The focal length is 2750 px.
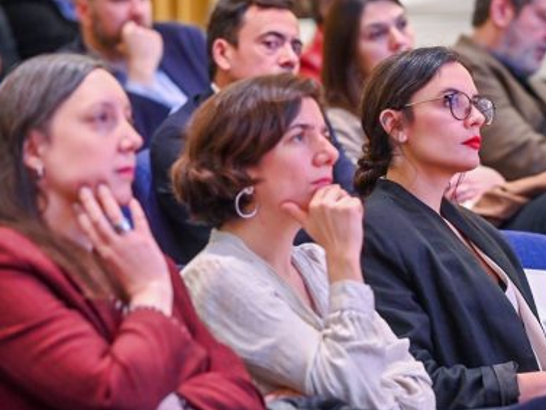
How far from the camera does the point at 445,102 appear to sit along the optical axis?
16.2 feet

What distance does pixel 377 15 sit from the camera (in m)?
7.19

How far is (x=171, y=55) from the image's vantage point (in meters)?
8.35

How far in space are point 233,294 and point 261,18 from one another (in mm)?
2629

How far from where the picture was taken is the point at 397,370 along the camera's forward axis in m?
4.25

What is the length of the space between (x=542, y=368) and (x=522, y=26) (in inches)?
120

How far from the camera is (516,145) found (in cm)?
750

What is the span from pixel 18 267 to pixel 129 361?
7.4 inches

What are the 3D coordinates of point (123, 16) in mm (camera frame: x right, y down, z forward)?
(-438, -553, 8108)

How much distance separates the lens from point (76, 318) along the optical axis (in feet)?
11.3

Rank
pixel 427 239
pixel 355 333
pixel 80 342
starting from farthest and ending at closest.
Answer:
pixel 427 239, pixel 355 333, pixel 80 342

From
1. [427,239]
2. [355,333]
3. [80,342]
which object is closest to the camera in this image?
[80,342]

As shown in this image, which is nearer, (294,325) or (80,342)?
(80,342)

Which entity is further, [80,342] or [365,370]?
[365,370]

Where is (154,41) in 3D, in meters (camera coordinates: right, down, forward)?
(-0.34, -0.47, 7.85)

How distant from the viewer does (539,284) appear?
5.49 metres

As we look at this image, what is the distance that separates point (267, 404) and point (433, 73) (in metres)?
1.19

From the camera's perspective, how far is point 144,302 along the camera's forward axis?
11.7 feet

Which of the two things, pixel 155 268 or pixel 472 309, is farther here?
pixel 472 309

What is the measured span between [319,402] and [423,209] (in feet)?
3.32

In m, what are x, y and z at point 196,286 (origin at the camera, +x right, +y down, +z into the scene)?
(-0.11, 0.12, 4.12)

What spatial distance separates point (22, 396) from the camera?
3.44 metres

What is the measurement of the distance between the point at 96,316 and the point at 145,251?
12cm
